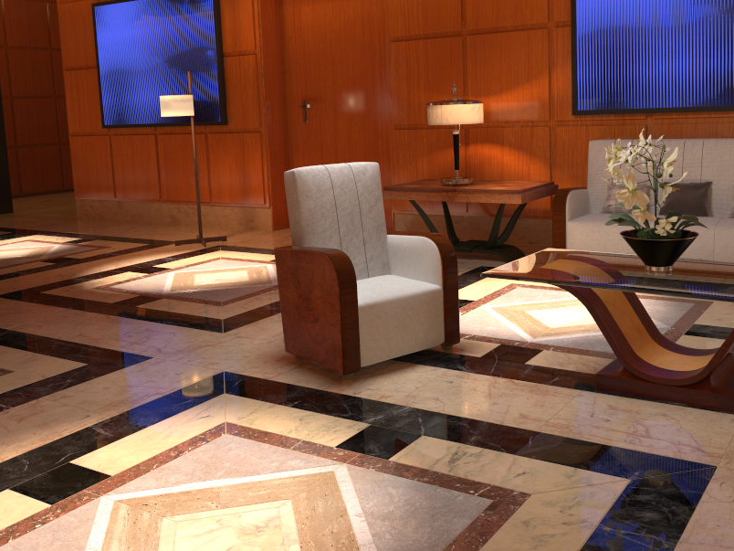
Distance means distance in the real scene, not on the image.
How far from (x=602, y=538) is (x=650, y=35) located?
4.65 metres

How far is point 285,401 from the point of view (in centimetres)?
358

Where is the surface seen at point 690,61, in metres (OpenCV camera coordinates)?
(2.40, -1.58, 5.81)

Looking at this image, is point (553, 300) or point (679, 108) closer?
point (553, 300)

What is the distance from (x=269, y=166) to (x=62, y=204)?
17.1ft

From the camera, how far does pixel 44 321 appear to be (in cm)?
522

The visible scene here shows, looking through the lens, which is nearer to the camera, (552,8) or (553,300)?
(553,300)

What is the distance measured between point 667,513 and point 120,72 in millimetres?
8433

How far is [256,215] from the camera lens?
28.5ft

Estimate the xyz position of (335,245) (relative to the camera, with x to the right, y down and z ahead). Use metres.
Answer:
(-0.16, -0.15, 4.12)

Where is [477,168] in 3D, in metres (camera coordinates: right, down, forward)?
(0.97, -0.94, 7.05)

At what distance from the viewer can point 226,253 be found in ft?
24.2

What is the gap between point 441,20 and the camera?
696cm

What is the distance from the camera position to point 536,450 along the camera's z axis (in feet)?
9.68

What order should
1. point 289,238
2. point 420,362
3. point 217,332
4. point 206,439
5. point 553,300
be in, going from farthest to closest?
1. point 289,238
2. point 553,300
3. point 217,332
4. point 420,362
5. point 206,439

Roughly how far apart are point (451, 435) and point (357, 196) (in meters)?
1.52

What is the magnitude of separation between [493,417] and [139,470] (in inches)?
53.4

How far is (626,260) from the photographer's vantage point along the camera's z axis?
376cm

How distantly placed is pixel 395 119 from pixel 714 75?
9.32 feet

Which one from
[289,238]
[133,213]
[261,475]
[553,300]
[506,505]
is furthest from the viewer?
[133,213]

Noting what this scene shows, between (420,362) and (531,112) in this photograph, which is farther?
(531,112)

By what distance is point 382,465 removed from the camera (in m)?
2.91

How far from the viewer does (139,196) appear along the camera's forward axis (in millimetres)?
9636
